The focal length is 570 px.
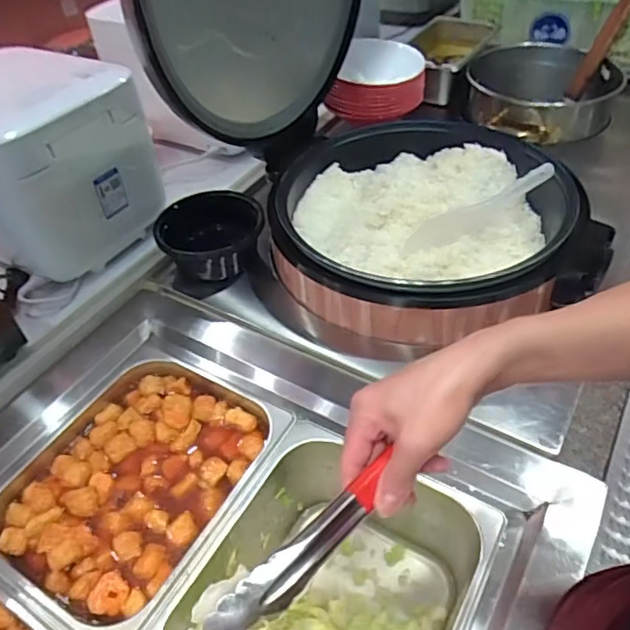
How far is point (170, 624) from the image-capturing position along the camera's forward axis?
0.572m

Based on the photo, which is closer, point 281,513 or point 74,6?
point 281,513

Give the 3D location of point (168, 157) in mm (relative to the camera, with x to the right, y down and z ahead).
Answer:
(-295, -317, 1146)

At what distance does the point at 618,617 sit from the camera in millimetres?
364

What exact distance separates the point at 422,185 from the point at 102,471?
25.71 inches

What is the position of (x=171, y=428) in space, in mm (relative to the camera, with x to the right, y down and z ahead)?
(-185, 146, 729)

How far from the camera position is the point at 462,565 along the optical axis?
0.646 m

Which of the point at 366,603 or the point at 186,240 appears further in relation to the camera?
the point at 186,240

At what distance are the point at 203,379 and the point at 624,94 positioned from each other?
3.702 ft

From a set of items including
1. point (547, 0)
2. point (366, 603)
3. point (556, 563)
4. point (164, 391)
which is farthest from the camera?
point (547, 0)

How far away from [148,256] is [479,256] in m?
0.524

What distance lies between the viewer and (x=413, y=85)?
3.489 feet

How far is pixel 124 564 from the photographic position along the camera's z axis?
619 millimetres

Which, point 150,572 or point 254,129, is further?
point 254,129

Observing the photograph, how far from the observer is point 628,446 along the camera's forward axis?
1477 mm

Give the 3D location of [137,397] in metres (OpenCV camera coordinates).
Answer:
(-0.244, 0.113, 0.781)

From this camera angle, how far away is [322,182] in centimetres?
97.3

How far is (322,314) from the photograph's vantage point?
0.778m

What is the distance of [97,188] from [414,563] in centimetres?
66.2

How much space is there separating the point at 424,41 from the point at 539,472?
1.045m

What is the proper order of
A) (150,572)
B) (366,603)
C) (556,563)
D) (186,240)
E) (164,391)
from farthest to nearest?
(186,240) > (164,391) > (366,603) > (150,572) > (556,563)

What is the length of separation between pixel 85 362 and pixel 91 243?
0.182m

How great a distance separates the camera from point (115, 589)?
59.6 cm
